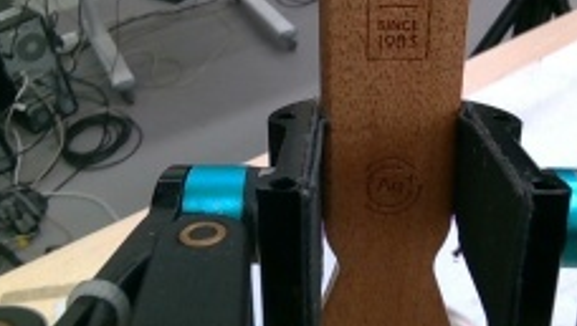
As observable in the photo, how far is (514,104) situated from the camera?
0.598 meters

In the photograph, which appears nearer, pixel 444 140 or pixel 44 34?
pixel 444 140

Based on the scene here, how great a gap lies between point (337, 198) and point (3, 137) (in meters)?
1.557

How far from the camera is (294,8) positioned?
6.791 feet

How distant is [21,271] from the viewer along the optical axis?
0.487m

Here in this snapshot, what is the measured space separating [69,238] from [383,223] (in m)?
1.350

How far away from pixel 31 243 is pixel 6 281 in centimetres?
93.0

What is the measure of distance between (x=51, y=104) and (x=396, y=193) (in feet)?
5.444

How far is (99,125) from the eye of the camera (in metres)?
1.639

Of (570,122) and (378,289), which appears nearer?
(378,289)

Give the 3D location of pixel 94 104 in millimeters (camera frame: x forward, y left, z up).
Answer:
(1717, 587, 181)

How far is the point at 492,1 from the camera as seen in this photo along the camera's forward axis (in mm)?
2067

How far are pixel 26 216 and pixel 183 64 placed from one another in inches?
28.20

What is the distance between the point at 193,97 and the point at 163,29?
472 millimetres

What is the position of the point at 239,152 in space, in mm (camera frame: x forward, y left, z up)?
(1515, 131, 30)

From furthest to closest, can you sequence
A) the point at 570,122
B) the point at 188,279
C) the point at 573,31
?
the point at 573,31 > the point at 570,122 > the point at 188,279

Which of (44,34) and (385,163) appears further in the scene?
(44,34)

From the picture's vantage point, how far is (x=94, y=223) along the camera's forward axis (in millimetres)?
1367

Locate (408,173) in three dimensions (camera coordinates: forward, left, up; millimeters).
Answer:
(97, -21, -2)

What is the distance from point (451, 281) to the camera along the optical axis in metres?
0.437

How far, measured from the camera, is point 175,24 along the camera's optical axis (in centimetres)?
207.4

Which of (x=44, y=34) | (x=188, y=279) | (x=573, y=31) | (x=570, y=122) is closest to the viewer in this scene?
(x=188, y=279)

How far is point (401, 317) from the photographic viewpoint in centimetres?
9.8
